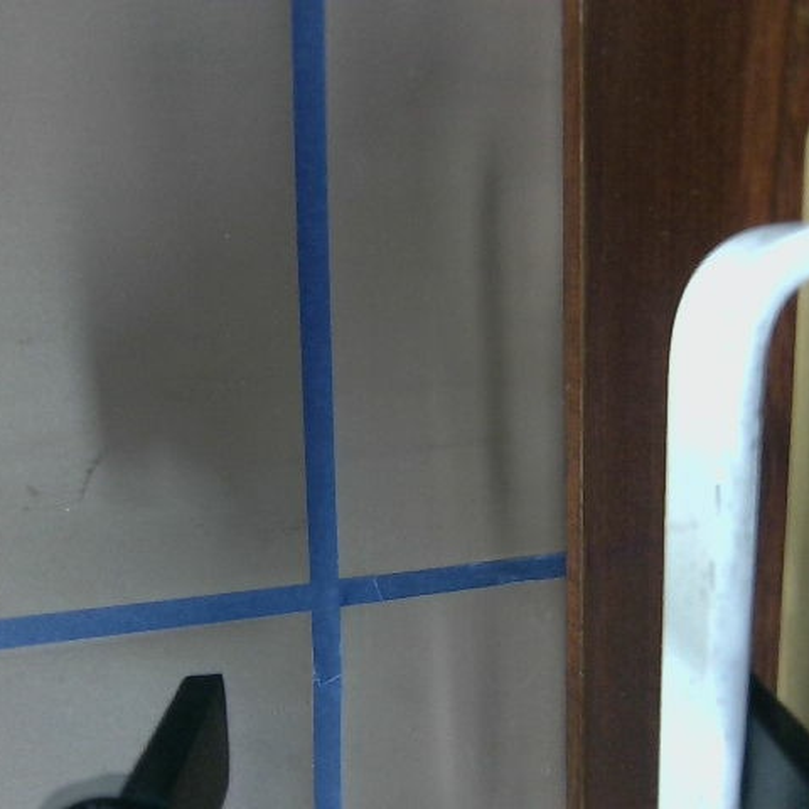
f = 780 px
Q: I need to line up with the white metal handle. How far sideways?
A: Right by 4.2cm.
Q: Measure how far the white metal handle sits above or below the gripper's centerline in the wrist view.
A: Up by 8.0cm.
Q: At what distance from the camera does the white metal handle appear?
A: About 12.4cm.
